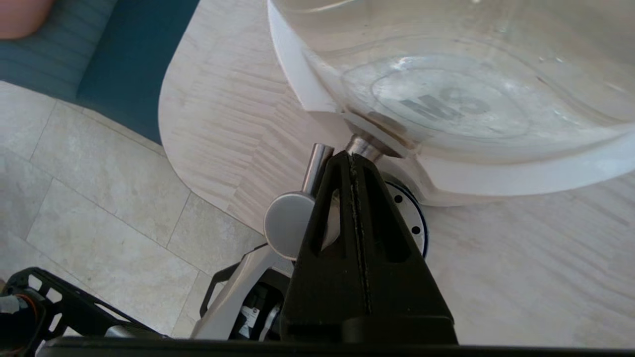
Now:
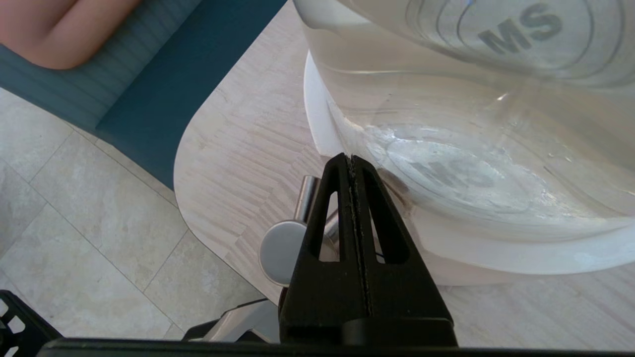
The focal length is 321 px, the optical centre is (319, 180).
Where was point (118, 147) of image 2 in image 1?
[104, 113]
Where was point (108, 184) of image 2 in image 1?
[106, 151]
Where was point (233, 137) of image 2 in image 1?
[212, 87]
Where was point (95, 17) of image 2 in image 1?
out of view
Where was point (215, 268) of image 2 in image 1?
[228, 216]
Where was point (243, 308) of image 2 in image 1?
[260, 249]
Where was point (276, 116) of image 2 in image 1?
[252, 57]
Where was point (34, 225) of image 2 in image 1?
[48, 201]
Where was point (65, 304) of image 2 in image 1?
[98, 267]
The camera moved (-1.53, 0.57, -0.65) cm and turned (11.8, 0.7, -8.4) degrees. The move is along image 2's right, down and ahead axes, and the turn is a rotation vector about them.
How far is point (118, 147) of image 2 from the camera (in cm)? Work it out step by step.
Same point in image 1: (104, 113)
Lens distortion: small
Without the rotation = (104, 113) rotated by (-11.8, -0.7, 8.4) degrees = (112, 150)
Parallax in x = 112 - 118 = -6 px, too small to triangulate
Depth ~ 98.6 cm
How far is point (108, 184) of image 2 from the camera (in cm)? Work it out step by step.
Same point in image 1: (106, 151)
Lens distortion: small
Without the rotation = (106, 151) rotated by (-11.8, -0.7, 8.4) degrees = (104, 186)
Parallax in x = 104 - 108 = -4 px, too small to triangulate
Depth ~ 143.5 cm
